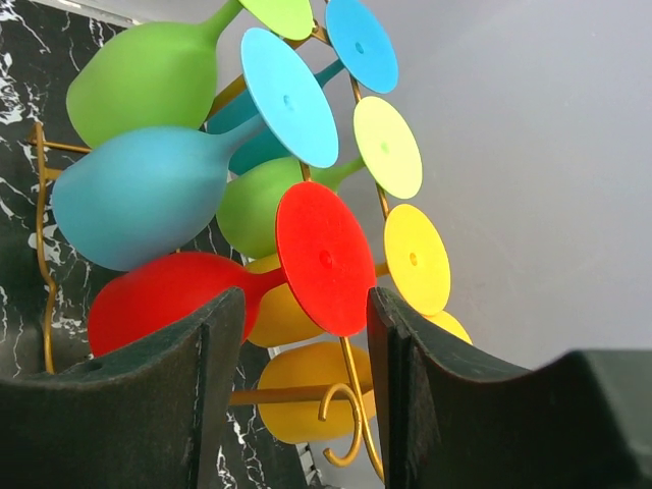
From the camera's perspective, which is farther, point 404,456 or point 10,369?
point 10,369

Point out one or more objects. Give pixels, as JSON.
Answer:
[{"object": "wine glass rack", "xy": [346, 387]}, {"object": "red wine glass", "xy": [326, 260]}]

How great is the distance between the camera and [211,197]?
23.8 cm

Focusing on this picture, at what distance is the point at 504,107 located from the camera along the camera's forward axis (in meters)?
0.371

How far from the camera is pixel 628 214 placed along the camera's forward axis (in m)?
0.320

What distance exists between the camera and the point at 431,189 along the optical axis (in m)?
0.428

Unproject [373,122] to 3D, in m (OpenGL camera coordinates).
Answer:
(0.031, 0.085, -0.270)

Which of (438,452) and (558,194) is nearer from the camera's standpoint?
(438,452)

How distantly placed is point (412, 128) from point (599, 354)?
0.430m

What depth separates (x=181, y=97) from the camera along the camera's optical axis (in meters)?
0.251

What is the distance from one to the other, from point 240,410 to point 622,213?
0.464 m

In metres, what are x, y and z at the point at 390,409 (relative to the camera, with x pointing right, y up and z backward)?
(0.016, -0.041, -0.101)

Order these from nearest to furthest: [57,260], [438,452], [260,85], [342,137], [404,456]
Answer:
1. [438,452]
2. [404,456]
3. [260,85]
4. [57,260]
5. [342,137]

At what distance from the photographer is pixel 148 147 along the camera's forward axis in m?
0.219

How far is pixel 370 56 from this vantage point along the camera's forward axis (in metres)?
0.294

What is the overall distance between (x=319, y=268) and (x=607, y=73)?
0.308m

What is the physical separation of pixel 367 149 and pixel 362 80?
0.053 meters

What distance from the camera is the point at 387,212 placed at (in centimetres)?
26.0
